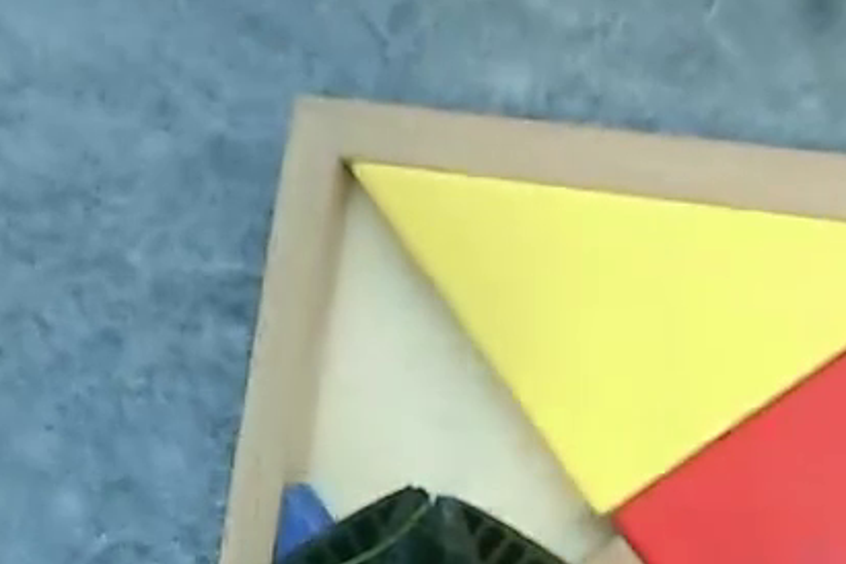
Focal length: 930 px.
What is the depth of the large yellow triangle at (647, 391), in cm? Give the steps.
Physical size: about 4.5 cm
Opposite edges: (635, 495), (671, 201)
Size in the image = sqrt((671 - 635)^2 + (495 - 201)^2) = 296 px
Depth = focal length * physical size / size in the image = 930 * 4.5 / 296 = 14.1 cm
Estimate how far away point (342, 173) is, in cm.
15.2
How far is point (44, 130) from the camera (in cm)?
16.9
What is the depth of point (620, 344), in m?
0.141
